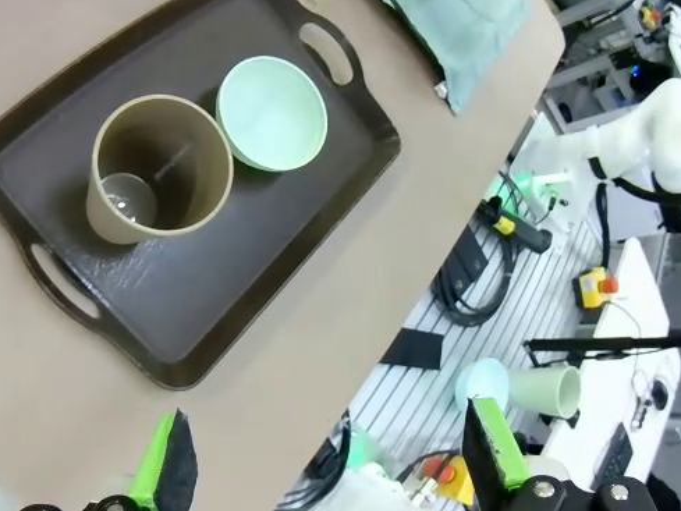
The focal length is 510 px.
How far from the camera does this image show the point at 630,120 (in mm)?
843

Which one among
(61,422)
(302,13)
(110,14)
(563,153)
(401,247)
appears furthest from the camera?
(563,153)

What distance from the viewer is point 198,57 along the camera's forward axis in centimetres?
47.2

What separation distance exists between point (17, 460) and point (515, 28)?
96.7 cm

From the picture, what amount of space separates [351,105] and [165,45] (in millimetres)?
226

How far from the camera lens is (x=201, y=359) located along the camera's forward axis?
0.434 metres

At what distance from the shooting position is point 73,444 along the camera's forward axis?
372 millimetres

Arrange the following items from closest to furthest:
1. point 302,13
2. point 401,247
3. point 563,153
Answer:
point 302,13 → point 401,247 → point 563,153

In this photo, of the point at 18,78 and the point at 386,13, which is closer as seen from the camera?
the point at 18,78

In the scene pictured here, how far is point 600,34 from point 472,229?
2.163 m

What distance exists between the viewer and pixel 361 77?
55.6cm

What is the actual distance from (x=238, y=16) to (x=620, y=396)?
1.142m

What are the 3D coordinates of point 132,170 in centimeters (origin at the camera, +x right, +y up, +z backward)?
(-18.2, 7.5, -41.6)

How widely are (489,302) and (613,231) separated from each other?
1994mm

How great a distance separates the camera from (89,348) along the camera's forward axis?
391 mm

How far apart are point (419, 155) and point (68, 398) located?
495 millimetres

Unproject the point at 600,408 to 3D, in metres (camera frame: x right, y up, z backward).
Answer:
(0.591, -0.343, -1.004)

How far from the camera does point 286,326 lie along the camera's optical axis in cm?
50.6

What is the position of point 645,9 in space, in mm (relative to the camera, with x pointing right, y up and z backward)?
(1414, 1112, -1823)

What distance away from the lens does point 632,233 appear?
93.88 inches

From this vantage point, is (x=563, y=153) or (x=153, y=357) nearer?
(x=153, y=357)

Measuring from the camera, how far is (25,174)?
370 mm
